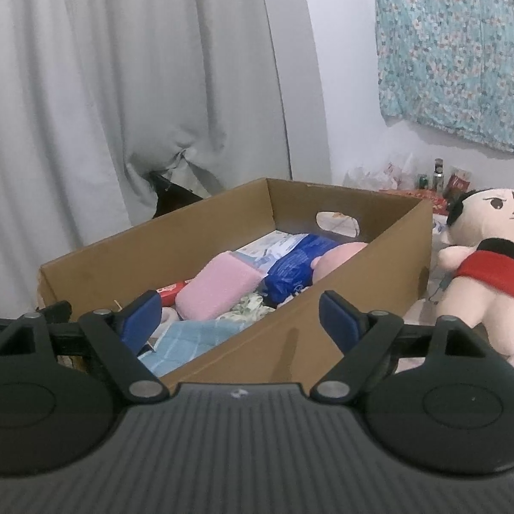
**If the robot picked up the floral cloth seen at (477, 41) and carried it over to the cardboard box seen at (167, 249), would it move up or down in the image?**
down

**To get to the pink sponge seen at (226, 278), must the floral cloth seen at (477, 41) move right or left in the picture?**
left

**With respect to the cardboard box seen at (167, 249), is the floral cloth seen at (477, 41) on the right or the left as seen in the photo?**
right

